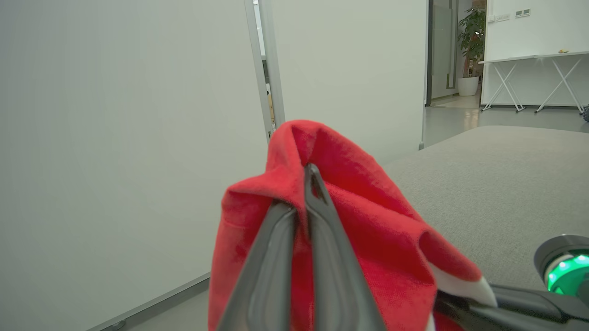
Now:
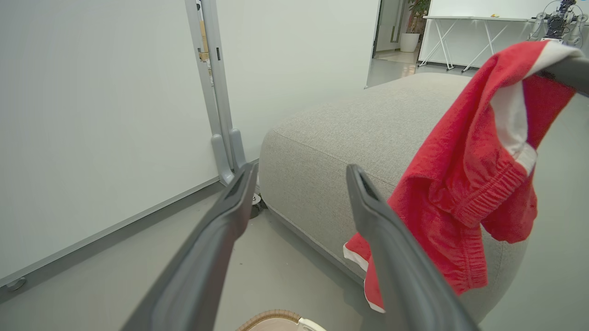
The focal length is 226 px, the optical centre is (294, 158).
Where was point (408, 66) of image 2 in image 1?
[470, 111]
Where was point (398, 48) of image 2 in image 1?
[457, 93]
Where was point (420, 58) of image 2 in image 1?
[483, 101]
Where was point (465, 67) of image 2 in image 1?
[539, 106]
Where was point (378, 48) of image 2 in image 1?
[433, 96]
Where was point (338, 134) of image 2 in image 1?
hidden
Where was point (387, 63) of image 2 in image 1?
[445, 110]
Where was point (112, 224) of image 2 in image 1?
[194, 278]
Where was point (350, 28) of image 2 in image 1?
[399, 94]
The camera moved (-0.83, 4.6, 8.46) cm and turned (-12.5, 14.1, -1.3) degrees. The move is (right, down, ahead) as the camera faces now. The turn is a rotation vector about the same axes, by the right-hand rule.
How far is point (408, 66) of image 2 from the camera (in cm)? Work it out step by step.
Match in image 1: (470, 111)
Lens distortion: small
Without the rotation = (470, 111) rotated by (12.5, -14.1, 1.3) degrees = (403, 70)
Parallax in x = 403 - 408 = -5 px, too small to triangulate
Depth by eye ~ 345.2 cm
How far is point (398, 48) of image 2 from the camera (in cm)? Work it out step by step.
Match in image 1: (457, 93)
Lens distortion: small
Without the rotation = (457, 93) rotated by (12.5, -14.1, 1.3) degrees = (395, 51)
Parallax in x = 395 - 398 = -3 px, too small to triangulate
Depth by eye ~ 466.6 cm
